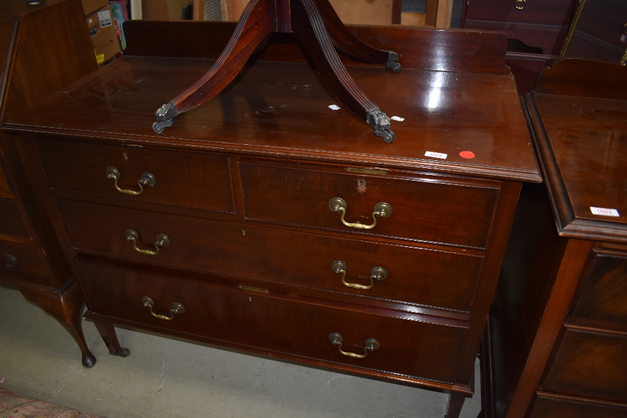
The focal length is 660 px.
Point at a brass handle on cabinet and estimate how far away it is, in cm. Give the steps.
Pixel: (377, 212)
Endpoints: (328, 207), (390, 214)
Size in pixels = sqrt((390 - 328)**2 + (214 - 207)**2) = 62 px
Physical size ~ 13.2 cm
Depth = focal length * physical size / size in pixels = 660 * 13.2 / 62 = 140.5 cm
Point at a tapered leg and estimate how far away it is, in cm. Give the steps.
Pixel: (64, 314)
Endpoints: (26, 287), (95, 363)
Size in pixels = sqrt((95 - 26)**2 + (363 - 287)**2) = 103 px
Physical size ~ 28.8 cm
Depth = focal length * physical size / size in pixels = 660 * 28.8 / 103 = 184.5 cm
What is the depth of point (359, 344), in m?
1.62
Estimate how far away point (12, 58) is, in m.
1.57
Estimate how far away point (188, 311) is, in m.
1.72
